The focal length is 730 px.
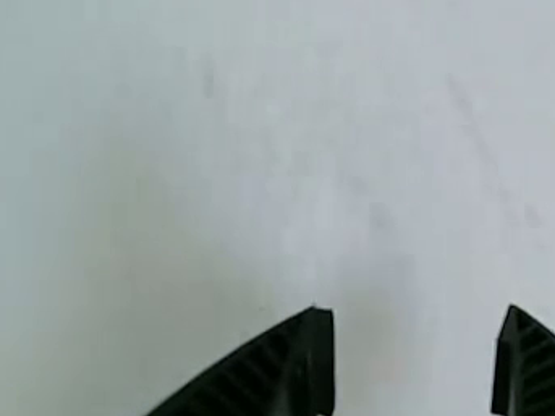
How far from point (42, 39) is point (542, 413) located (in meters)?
0.227

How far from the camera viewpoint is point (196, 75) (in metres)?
0.239

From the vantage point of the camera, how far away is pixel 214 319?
210 mm

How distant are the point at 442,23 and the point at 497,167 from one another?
1.88 inches

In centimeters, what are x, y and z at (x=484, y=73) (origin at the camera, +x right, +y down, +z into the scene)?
(5.8, -3.8, 20.0)

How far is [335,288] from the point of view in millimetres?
198

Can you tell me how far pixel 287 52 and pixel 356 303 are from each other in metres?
0.083

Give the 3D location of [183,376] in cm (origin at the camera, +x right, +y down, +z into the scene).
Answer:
(-2.6, 4.7, 20.9)

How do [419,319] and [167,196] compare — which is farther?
[167,196]

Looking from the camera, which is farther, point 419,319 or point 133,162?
point 133,162

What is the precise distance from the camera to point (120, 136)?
244mm

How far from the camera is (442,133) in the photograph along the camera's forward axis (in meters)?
0.200

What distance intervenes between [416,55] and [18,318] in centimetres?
14.5

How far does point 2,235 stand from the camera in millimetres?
250

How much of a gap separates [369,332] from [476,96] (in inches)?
2.82

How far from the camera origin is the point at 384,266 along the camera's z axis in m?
0.195

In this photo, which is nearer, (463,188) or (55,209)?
(463,188)

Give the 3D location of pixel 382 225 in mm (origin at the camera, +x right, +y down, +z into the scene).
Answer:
(29, 5, 199)

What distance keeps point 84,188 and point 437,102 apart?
0.378ft

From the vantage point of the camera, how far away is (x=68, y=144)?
251 millimetres

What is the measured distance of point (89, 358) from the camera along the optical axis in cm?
22.3
